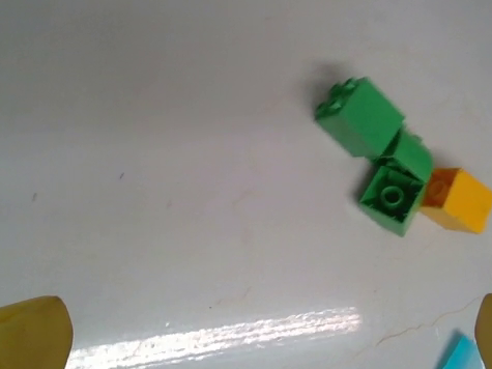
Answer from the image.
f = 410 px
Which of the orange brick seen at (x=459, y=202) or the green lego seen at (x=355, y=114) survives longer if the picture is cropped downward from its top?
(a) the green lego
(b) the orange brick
(b)
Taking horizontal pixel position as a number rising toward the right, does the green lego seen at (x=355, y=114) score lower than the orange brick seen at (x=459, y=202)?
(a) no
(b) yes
(b)
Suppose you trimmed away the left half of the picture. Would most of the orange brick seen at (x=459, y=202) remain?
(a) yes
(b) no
(a)
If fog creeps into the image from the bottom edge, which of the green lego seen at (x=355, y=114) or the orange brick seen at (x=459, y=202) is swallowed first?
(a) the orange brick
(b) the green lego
(a)
